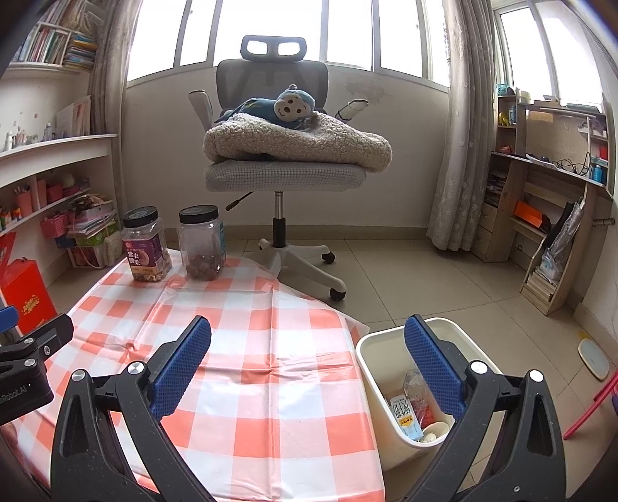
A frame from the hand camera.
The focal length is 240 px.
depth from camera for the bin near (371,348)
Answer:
38.2 centimeters
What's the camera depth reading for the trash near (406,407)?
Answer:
36.6 centimeters
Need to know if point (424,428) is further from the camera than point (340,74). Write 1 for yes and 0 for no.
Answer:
0
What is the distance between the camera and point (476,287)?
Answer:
99.9 centimeters
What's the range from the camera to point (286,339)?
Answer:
37.0 centimeters
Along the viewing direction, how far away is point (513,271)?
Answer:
114.7 centimeters
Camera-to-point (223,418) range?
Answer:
23.1 centimeters
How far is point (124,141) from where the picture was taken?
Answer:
101.4 centimeters
